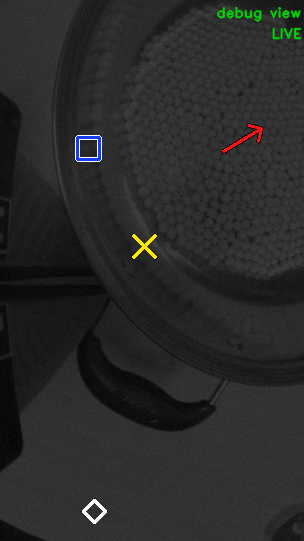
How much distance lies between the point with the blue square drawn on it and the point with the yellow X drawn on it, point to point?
around 6.5 cm
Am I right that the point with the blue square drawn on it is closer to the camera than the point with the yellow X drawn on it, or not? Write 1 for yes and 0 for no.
1
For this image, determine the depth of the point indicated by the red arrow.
around 19.2 cm
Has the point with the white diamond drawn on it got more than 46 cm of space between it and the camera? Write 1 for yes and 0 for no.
0
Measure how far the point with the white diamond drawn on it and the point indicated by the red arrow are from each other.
around 32.3 cm
